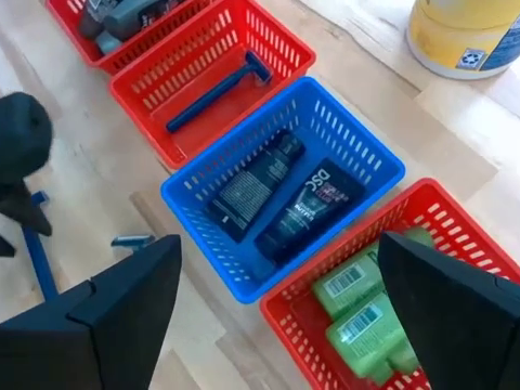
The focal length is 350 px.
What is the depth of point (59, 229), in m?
0.335
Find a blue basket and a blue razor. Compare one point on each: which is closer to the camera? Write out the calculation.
Blue basket: at (283, 195), depth ≈ 31.2 cm
Blue razor: at (219, 88), depth ≈ 34.4 cm
Comparison: 31.2 < 34.4
Answer: blue basket
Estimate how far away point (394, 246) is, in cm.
9.8
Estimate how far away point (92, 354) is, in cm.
5.8
